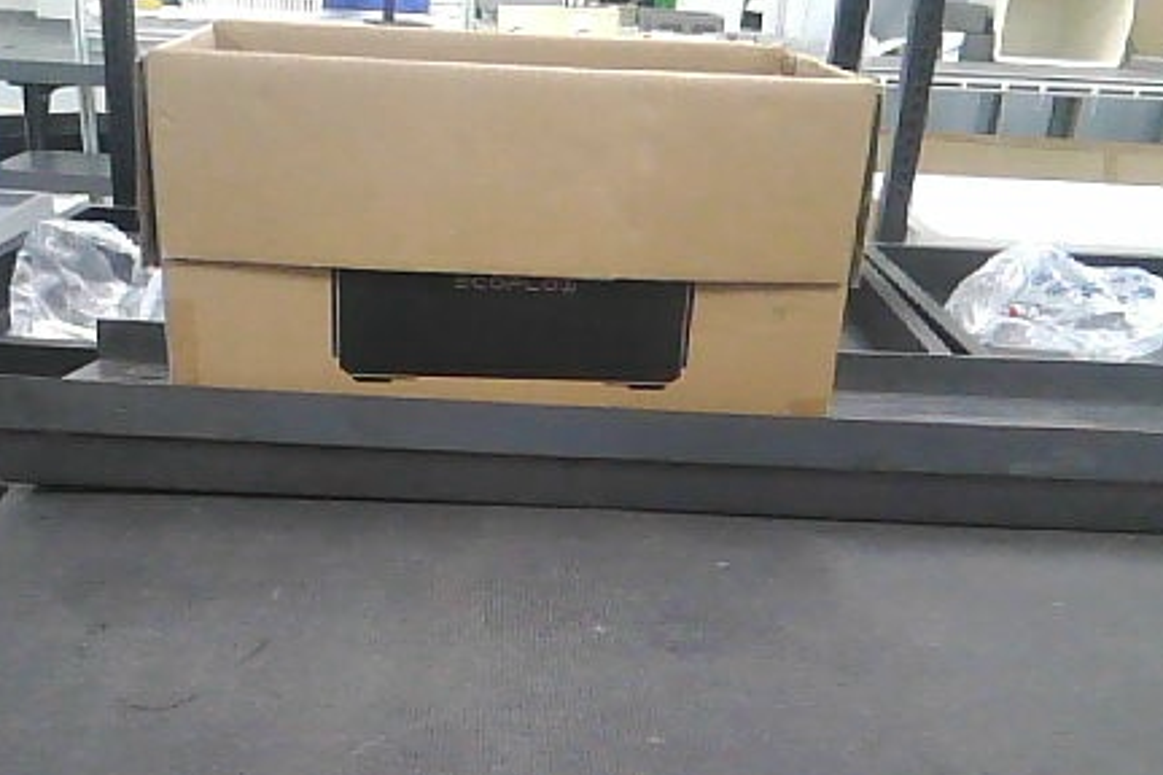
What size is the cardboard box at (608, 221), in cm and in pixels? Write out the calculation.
Physical size ≈ 45.6 cm
Endpoints: (154, 203), (859, 232)
Size in the image = √((859 − 154)² + (232 − 203)²) = 706 px
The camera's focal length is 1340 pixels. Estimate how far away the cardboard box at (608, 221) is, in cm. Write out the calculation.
Depth = focal length × physical size ÷ size in the image = 1340 × 45.6 ÷ 706 = 86.5 cm
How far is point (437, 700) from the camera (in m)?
0.705
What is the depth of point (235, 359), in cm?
90.2
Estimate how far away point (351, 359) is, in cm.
90.6
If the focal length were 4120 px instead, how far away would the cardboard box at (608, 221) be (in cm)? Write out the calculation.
Depth = focal length × physical size ÷ size in the image = 4120 × 45.6 ÷ 706 = 266.1 cm
